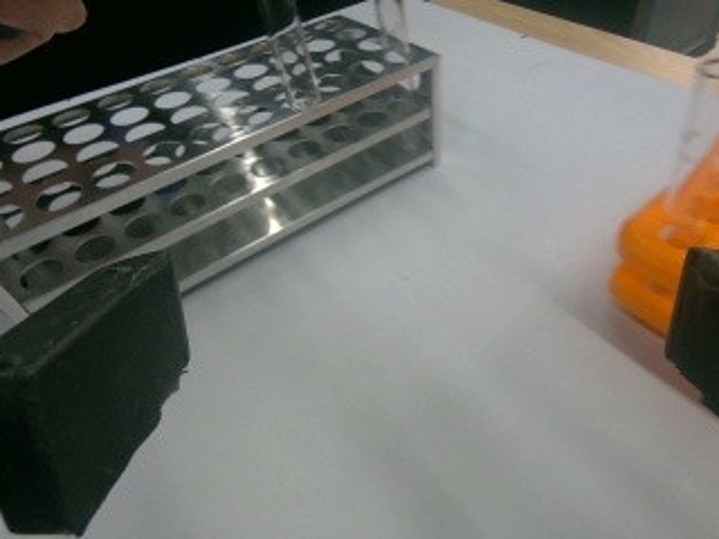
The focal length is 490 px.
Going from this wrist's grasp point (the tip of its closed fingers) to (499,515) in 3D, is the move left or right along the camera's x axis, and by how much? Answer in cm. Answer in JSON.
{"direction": "right", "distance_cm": 3.4}

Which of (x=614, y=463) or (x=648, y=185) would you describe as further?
(x=648, y=185)

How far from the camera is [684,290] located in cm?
7.5

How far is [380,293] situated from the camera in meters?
0.250

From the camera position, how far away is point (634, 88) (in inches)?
14.34

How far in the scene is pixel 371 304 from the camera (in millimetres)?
246

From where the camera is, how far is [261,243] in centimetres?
27.1

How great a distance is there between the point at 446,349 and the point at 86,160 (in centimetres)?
18.6

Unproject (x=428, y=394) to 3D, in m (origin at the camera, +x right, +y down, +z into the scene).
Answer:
(0.030, 0.053, 0.207)

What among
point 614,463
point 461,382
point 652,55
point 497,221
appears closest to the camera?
point 614,463

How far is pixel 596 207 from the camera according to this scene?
0.276 m

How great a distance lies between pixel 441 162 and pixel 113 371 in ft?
0.925

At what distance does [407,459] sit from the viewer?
189 millimetres

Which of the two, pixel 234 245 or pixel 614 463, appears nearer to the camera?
pixel 614 463

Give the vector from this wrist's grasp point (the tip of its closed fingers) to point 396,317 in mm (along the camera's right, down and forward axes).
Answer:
(2, 17, 126)

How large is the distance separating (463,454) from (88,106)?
0.256 m

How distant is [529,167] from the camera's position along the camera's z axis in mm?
309

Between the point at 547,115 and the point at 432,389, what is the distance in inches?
9.58

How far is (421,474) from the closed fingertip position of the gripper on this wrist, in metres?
0.102

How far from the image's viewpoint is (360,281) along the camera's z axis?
257mm

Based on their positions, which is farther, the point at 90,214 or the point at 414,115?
the point at 414,115

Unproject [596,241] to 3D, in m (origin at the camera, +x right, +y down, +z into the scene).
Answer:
(0.129, -0.015, 0.257)

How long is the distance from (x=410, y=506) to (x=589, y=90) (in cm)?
33.7

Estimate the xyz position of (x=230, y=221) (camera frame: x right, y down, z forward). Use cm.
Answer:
(-6.8, -2.6, 26.5)

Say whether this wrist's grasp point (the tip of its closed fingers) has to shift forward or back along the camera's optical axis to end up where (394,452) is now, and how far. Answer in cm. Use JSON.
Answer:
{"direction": "forward", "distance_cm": 8.0}

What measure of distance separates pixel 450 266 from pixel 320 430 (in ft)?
0.356

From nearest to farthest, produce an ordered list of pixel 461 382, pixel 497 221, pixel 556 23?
pixel 461 382
pixel 497 221
pixel 556 23
